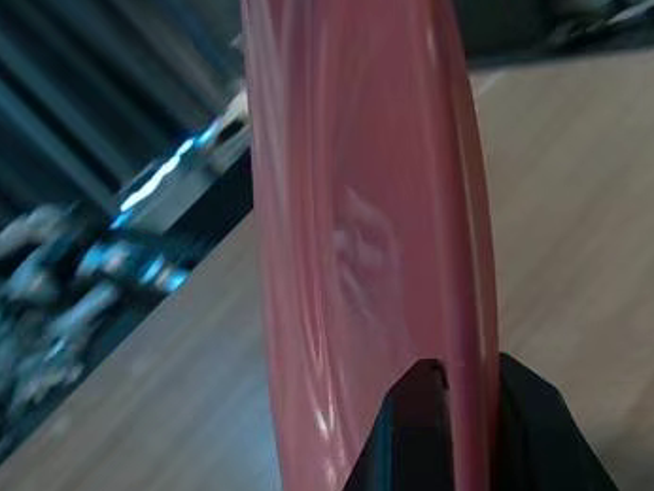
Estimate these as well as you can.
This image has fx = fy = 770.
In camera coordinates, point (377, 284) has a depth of 15.7 centimetres.
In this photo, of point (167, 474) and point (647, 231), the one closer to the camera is point (647, 231).
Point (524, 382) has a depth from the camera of 8.4 centimetres.
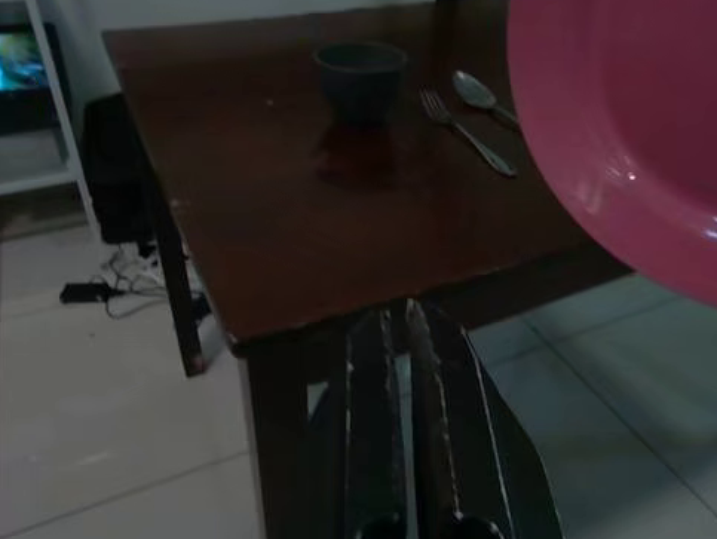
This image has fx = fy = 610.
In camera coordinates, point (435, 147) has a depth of 55.7 centimetres.
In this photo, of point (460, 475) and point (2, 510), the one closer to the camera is point (460, 475).
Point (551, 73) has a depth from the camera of 28.0 centimetres.
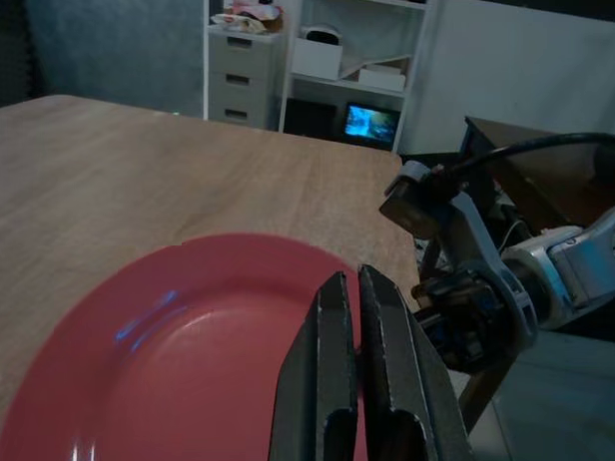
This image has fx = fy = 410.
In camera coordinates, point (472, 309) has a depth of 22.5 centimetres.
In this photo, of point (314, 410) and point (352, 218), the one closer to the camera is point (314, 410).
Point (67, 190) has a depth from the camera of 44.2 centimetres.
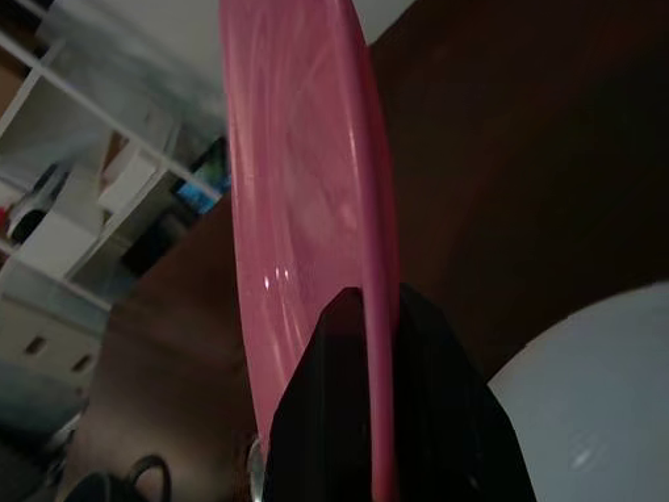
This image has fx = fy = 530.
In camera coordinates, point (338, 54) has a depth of 7.1 centimetres.
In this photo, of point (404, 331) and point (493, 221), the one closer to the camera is point (404, 331).
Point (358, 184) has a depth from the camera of 7.3 centimetres.
